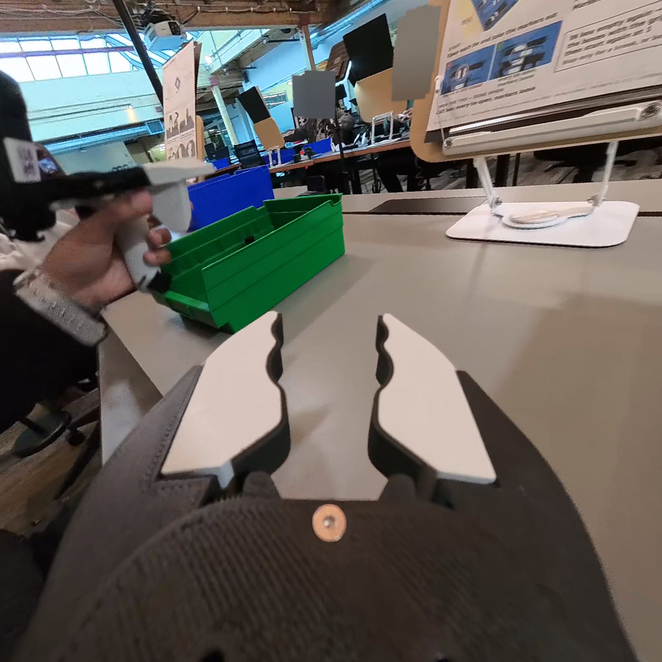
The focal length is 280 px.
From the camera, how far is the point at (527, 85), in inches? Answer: 12.5 in from the camera.
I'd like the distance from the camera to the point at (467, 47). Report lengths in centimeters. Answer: 35.3 cm.
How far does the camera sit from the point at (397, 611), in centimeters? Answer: Looks like 4.1 cm.
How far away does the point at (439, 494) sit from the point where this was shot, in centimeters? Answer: It's about 6.3 cm away.
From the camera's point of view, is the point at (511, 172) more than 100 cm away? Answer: Yes.
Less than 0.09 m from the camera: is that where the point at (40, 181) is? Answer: No.
